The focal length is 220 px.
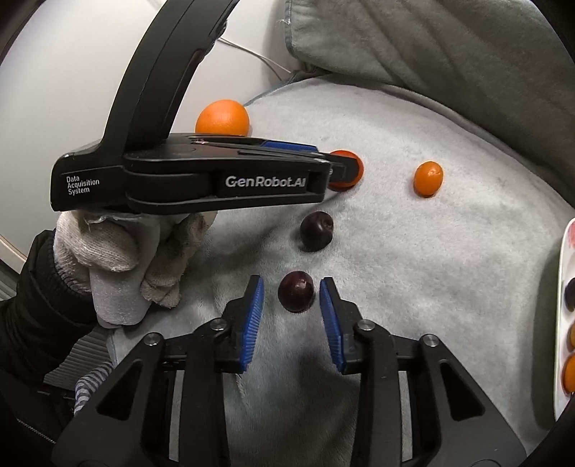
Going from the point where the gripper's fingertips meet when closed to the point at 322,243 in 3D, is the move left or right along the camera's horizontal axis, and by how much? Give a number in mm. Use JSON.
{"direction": "right", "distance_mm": 21}

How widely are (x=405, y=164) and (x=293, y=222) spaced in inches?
4.35

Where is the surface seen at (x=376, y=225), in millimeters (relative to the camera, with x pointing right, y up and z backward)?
(62, 1, -148)

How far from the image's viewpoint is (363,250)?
140 mm

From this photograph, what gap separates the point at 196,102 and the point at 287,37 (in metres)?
0.166

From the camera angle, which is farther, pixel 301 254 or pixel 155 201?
pixel 301 254

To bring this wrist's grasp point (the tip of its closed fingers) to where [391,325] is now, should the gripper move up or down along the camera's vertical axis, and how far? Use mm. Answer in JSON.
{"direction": "down", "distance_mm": 20}

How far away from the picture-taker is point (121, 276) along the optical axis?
0.099m

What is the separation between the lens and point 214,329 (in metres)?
0.071

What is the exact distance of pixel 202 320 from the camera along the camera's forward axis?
0.449 feet

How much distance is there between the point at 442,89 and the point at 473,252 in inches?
7.75

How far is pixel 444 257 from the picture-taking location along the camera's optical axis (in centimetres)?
11.9

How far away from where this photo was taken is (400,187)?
0.519 feet

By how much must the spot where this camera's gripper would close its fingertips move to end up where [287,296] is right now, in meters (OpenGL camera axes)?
(-0.002, -0.003, 0.009)

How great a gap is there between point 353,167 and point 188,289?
0.502ft

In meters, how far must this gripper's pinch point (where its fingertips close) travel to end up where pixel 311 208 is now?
0.068

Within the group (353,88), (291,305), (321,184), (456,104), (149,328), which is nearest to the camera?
(321,184)

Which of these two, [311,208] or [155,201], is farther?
[311,208]

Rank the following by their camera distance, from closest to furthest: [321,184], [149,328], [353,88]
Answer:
[321,184], [149,328], [353,88]

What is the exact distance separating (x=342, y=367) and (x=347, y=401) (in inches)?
2.22

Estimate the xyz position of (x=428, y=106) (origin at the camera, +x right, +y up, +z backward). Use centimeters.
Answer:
(17.4, 15.0, -20.6)

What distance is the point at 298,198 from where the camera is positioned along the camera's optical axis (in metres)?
0.089

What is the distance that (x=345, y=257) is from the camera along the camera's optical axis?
0.141m

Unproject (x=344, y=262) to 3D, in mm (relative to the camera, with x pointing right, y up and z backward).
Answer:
(36, -23, -139)

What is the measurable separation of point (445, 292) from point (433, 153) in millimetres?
130

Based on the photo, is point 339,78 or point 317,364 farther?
point 339,78

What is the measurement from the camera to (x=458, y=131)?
0.174 metres
